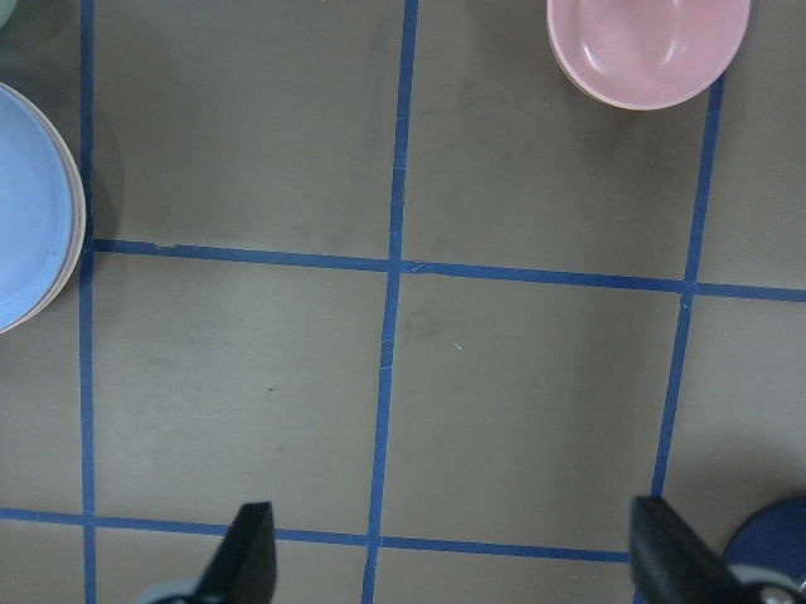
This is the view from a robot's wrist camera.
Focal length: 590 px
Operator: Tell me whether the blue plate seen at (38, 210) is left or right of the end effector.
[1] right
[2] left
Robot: 2
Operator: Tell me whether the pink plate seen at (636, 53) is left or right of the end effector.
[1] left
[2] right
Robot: 2
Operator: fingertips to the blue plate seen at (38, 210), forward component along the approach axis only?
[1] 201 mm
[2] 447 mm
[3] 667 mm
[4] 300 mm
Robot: 4
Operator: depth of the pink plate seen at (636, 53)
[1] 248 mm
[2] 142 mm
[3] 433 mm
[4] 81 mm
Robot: 3
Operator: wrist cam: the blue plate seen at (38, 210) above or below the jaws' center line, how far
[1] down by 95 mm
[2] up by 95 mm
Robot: 2
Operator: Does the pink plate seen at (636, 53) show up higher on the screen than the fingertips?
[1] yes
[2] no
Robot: 1
